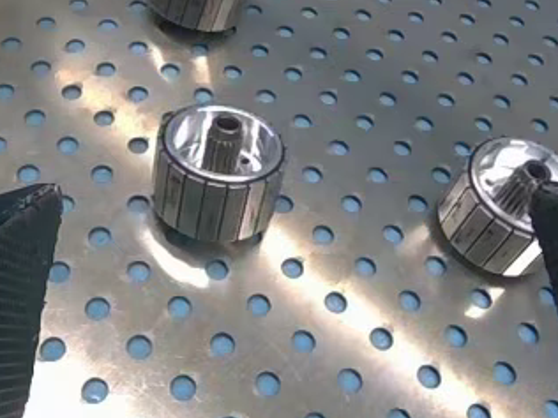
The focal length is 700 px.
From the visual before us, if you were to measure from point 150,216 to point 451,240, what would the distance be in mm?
94

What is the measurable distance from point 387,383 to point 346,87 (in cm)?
10.9

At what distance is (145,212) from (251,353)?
53mm

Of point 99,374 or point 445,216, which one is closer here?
point 99,374

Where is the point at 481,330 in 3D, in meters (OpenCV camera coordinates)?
(0.059, 0.035, 0.215)

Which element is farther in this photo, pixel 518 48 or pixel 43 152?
pixel 518 48

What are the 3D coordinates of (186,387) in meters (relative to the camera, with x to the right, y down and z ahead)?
(-0.025, 0.046, 0.186)

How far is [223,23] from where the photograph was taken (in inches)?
9.88

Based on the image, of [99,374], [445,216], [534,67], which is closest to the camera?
[99,374]

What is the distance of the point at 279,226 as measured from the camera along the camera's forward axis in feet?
0.717

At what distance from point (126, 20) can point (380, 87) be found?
0.099m

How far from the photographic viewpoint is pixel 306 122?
246 millimetres

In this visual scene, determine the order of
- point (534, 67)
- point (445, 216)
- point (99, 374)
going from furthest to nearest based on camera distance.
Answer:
1. point (534, 67)
2. point (445, 216)
3. point (99, 374)

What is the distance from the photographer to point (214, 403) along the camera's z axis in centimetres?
18.6

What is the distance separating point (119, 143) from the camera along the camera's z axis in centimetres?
22.2

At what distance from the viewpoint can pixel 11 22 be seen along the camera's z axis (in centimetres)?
24.0

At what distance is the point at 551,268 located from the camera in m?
0.104

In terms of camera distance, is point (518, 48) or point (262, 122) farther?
point (518, 48)

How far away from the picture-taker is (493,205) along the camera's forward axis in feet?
0.679

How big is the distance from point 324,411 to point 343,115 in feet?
0.345

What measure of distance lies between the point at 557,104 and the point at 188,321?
0.568 ft

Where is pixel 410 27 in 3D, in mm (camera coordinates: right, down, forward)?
(53, -75, 282)

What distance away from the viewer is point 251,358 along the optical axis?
7.65 inches
